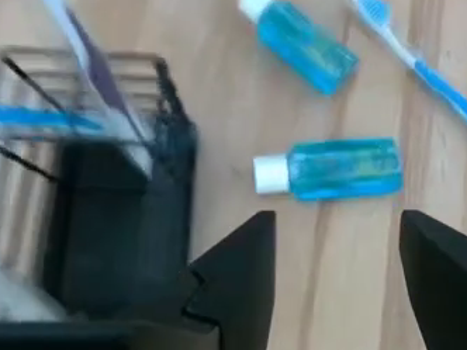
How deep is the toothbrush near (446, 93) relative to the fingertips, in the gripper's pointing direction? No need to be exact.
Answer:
The toothbrush near (446, 93): 21 centimetres.
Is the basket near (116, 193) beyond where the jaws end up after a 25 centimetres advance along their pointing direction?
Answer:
no
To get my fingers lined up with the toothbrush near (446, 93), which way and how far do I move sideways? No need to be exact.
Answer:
My estimate is 9 centimetres right.
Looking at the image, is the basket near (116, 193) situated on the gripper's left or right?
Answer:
Hmm, left.
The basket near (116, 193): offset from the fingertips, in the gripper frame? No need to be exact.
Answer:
Go 12 centimetres left, 7 centimetres down and 15 centimetres forward.
